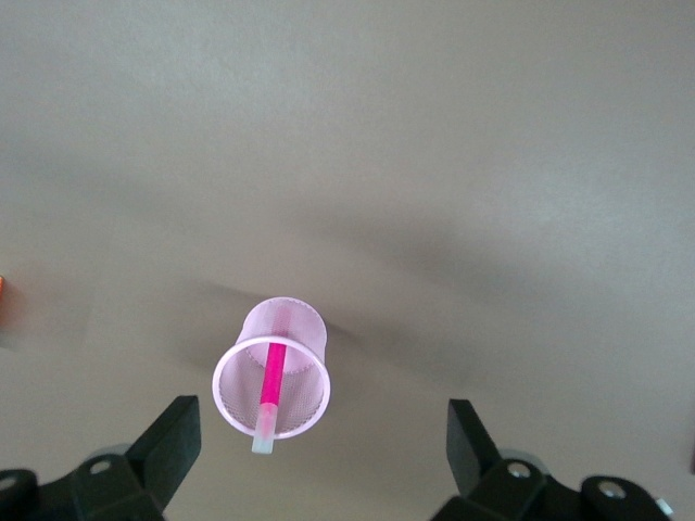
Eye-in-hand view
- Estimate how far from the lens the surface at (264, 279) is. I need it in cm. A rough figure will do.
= 40
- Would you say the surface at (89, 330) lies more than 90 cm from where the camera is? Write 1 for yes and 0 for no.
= 0
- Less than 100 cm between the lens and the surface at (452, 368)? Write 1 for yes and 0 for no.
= 1
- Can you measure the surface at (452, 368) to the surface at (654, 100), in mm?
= 306
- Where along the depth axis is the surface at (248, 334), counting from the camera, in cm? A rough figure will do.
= 33
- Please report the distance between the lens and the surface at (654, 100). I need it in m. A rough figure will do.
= 0.37
